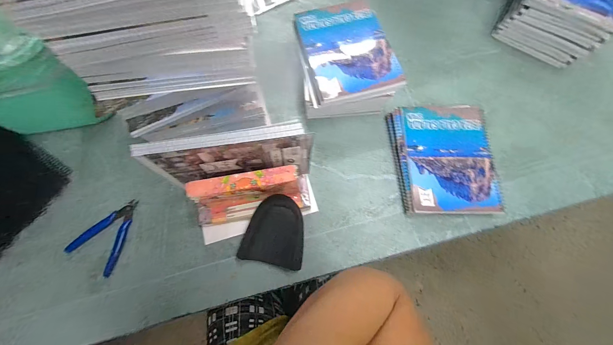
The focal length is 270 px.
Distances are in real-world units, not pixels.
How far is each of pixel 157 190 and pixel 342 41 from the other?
433 mm

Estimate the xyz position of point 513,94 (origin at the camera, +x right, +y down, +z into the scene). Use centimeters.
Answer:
(41.2, -15.5, 54.1)

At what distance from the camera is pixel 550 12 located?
486mm

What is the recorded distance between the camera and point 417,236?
0.455 metres

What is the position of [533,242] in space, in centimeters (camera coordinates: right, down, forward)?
(109.3, 33.7, 130.3)

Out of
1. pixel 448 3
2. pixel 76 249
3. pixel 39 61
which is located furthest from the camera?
pixel 448 3

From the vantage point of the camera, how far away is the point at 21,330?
0.439 meters

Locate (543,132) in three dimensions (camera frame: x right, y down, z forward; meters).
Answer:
(0.453, -0.076, 0.519)

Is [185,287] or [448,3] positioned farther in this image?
[448,3]

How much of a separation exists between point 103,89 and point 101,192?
0.842 feet

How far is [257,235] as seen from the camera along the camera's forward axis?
17.03 inches

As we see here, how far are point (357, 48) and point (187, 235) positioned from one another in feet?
1.458

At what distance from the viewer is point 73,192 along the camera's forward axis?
49.7cm

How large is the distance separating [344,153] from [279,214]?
170mm

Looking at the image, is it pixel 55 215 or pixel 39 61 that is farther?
pixel 55 215

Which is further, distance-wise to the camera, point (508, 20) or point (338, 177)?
point (508, 20)

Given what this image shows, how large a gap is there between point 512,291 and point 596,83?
1.120m

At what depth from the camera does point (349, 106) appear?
0.532 metres

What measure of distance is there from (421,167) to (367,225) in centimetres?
13.7

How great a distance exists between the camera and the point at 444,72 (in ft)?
1.845

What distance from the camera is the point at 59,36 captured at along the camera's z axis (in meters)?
0.265

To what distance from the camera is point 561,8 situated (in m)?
0.469

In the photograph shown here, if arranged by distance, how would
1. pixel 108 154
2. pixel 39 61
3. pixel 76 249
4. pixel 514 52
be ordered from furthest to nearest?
pixel 514 52, pixel 108 154, pixel 76 249, pixel 39 61
